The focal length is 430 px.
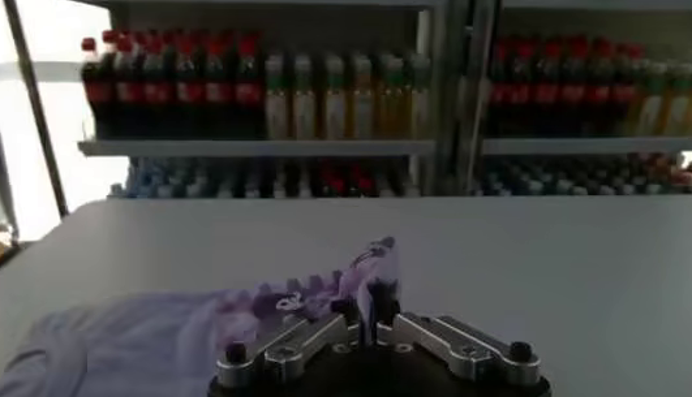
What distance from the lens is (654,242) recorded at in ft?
1.65

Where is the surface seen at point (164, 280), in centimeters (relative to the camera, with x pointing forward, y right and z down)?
(40.7, -17.4, 7.9)

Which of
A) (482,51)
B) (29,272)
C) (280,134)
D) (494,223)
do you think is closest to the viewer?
(29,272)

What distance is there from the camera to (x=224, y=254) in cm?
45.4

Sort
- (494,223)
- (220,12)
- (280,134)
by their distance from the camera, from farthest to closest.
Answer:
(220,12), (280,134), (494,223)

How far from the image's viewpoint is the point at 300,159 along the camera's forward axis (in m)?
1.32

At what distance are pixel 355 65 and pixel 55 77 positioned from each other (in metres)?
1.08

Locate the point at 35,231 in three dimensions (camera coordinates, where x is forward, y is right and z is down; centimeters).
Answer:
(177.9, -131.4, 13.8)

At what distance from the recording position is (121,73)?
1.00m

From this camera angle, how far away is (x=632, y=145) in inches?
45.76

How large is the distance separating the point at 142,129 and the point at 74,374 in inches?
35.29

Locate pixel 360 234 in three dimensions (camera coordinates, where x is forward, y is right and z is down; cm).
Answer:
(50.0, 1.6, 4.2)

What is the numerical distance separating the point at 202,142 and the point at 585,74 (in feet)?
3.23

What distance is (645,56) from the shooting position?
4.065 feet

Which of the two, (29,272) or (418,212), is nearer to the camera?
(29,272)

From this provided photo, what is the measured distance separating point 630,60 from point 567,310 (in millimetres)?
1009

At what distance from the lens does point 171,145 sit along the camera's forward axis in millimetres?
1048

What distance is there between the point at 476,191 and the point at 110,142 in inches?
37.64

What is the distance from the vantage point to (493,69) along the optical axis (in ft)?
3.56

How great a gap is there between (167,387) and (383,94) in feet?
3.04

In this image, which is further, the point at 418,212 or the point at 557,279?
the point at 418,212

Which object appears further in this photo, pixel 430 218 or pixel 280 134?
pixel 280 134

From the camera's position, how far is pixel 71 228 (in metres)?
0.49
